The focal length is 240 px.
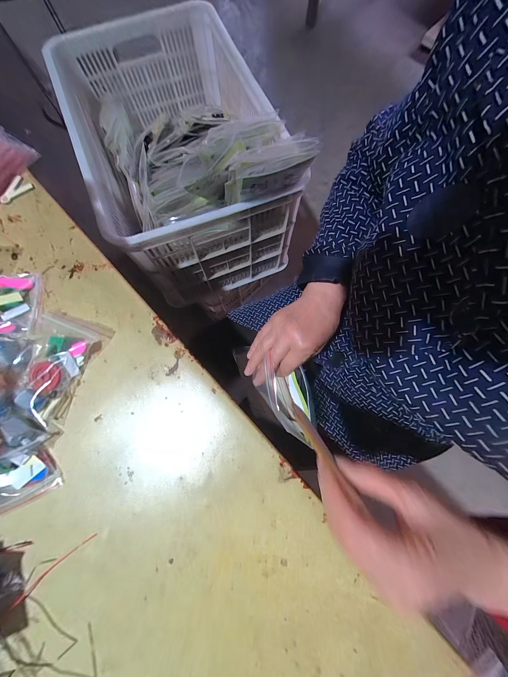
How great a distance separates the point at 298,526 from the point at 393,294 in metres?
0.253

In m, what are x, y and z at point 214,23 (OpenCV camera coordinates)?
(-0.096, -0.786, 0.590)

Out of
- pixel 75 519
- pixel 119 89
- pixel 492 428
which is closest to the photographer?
pixel 492 428

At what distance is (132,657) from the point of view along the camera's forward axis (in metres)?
0.227

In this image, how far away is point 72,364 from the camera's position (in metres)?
0.278

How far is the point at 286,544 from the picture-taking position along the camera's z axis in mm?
244

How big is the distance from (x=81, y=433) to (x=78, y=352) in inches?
3.58

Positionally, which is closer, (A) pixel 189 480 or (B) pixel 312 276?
(A) pixel 189 480

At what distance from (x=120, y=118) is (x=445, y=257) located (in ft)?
3.147

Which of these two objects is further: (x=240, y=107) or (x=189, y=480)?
(x=240, y=107)

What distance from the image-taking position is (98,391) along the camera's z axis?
280mm

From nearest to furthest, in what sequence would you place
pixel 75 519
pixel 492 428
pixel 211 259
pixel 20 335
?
pixel 492 428, pixel 75 519, pixel 20 335, pixel 211 259

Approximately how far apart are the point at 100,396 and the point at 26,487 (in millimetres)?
106

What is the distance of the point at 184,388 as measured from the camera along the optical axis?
278 millimetres

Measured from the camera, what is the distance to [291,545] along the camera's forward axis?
0.244 metres

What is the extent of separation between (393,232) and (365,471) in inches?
7.99

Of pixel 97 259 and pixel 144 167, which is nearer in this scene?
pixel 97 259

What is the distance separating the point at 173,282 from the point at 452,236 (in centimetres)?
56.8

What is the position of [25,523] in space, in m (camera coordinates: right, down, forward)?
(-0.235, 0.191, 0.252)

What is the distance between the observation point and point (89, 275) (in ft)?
1.024

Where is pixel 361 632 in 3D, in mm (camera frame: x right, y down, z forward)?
(106, 287, 226)

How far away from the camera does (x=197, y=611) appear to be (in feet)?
0.762

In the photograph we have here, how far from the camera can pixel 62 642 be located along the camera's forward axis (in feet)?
0.750
